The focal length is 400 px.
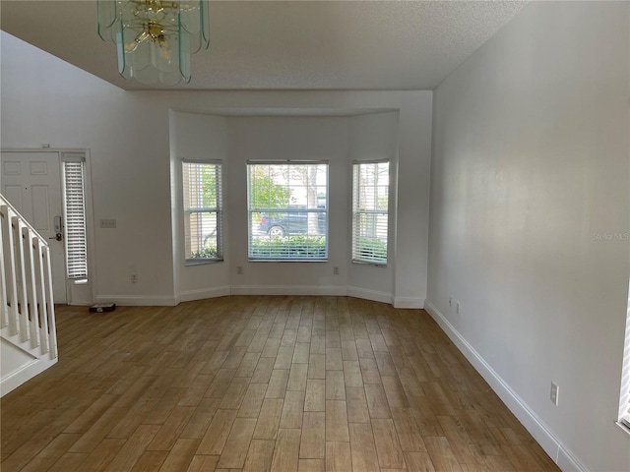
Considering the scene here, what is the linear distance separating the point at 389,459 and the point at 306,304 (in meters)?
3.21

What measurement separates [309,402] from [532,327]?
1.58 meters

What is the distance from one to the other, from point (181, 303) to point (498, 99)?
4.46m

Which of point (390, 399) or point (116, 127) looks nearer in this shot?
point (390, 399)

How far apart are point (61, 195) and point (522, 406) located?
5571 millimetres

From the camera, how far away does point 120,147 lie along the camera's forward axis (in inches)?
200

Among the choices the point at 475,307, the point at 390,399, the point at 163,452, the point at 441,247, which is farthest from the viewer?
the point at 441,247

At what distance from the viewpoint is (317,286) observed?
230 inches

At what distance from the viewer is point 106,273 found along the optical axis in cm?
525

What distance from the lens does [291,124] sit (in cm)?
559

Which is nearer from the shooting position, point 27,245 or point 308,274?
point 27,245

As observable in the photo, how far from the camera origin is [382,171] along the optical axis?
5328 mm

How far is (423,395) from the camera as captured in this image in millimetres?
2955

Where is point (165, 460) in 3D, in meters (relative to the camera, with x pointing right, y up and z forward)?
(-0.84, -1.26, 2.22)

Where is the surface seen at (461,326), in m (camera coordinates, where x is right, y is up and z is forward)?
(1.42, -0.88, 3.83)

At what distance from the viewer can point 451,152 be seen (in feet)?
13.6

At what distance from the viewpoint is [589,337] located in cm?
195

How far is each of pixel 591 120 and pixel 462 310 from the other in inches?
89.2

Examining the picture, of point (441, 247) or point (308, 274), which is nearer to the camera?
point (441, 247)

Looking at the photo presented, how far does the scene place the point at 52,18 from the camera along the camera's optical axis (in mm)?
2912

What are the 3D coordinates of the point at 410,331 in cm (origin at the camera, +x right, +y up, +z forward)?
(105, -105, 433)

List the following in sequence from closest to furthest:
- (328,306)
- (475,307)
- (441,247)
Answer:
(475,307) < (441,247) < (328,306)

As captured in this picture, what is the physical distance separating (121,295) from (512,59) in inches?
202
